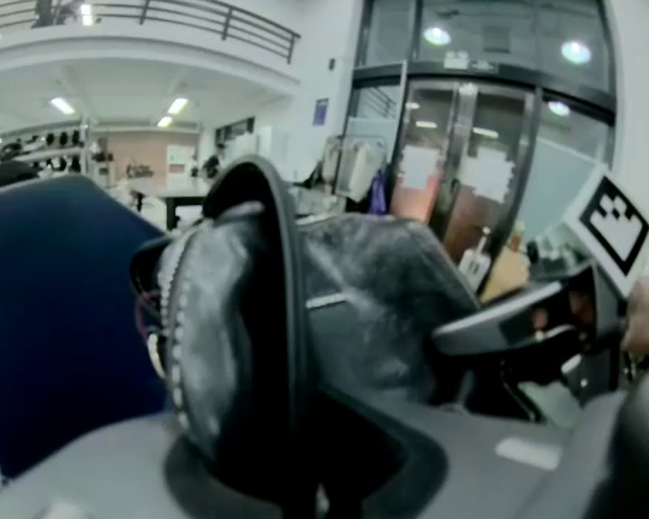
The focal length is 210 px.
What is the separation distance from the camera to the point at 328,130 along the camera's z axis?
302.9cm

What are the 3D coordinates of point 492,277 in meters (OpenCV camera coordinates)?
(1.500, 0.132, 1.668)

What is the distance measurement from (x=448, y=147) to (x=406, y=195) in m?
0.796

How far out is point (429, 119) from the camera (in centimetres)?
238.2

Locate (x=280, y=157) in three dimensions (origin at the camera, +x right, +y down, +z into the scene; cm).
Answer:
(-78.3, -192.2, 377.4)

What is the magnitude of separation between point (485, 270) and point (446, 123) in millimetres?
1809

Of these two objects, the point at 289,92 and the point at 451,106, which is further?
the point at 289,92

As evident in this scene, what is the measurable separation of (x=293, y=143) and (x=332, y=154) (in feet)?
3.056

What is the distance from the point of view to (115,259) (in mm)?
226

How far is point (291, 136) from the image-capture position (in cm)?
359.8

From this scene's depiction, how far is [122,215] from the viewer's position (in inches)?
9.75

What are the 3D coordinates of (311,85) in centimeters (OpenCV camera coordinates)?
(-14.1, -292.7, 309.1)

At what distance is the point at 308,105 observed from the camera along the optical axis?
320.0cm

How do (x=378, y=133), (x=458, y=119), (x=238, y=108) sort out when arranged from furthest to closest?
(x=238, y=108)
(x=378, y=133)
(x=458, y=119)

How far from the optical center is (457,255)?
243.0 centimetres

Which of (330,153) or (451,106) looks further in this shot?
(330,153)

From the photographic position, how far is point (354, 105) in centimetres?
309.3

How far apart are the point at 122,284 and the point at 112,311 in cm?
4.4

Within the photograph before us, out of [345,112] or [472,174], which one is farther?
[345,112]

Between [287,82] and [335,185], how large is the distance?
205.4cm

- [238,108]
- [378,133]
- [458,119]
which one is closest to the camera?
[458,119]

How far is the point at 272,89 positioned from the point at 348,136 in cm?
166.5

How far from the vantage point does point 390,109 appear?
2.708m
